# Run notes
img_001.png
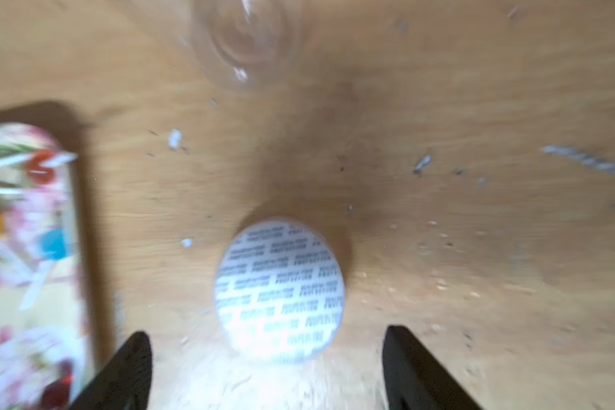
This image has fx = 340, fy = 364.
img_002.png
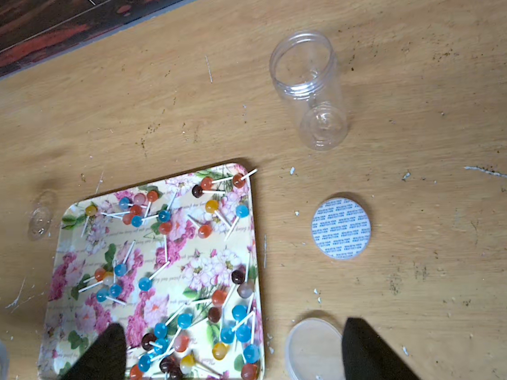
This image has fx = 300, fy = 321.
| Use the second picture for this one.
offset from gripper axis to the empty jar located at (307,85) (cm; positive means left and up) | (-5.8, +3.5) |
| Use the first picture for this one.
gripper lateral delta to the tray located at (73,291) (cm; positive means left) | +9.0 |
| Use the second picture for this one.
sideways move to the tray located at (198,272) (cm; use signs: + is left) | +3.6 |
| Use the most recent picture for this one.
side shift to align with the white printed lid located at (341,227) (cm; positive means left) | -10.3 |
